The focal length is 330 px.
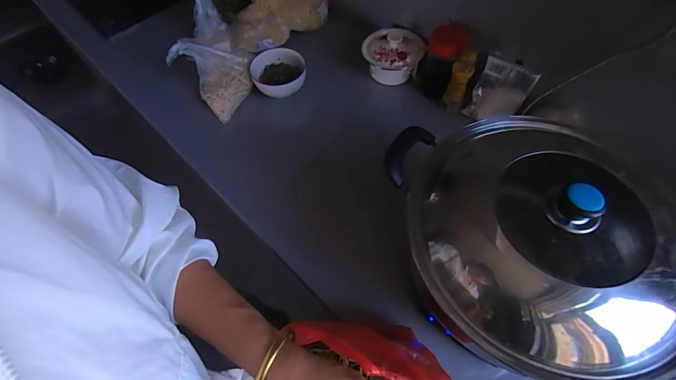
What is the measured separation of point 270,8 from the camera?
862mm

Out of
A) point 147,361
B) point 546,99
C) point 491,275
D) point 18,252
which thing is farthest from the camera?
point 546,99

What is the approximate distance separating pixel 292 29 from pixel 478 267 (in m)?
0.772

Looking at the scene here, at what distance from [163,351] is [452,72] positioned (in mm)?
689

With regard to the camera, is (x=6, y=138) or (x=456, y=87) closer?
(x=6, y=138)

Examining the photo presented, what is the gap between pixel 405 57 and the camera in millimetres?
756

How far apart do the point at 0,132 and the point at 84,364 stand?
5.17 inches

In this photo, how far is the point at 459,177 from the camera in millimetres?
470

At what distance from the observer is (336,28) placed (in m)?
0.929

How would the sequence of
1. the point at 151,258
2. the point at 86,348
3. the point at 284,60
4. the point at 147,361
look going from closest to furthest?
the point at 86,348 < the point at 147,361 < the point at 151,258 < the point at 284,60

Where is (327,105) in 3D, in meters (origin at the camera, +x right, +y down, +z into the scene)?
(-0.029, -0.228, 0.887)

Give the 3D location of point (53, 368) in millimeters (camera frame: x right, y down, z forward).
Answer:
(-141, 89, 163)

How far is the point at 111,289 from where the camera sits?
0.193 m

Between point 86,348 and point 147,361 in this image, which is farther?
point 147,361

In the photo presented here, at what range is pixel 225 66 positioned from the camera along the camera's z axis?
2.490 feet

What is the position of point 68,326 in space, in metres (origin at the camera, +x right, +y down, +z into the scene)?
(-0.141, 0.072, 0.173)

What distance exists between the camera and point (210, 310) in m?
0.283

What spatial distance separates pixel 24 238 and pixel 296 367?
0.610ft

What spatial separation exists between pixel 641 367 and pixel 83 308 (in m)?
0.470

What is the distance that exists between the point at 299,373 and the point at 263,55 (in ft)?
2.491

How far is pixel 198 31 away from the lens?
34.83 inches

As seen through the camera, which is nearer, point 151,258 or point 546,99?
point 151,258

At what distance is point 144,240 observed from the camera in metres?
0.285
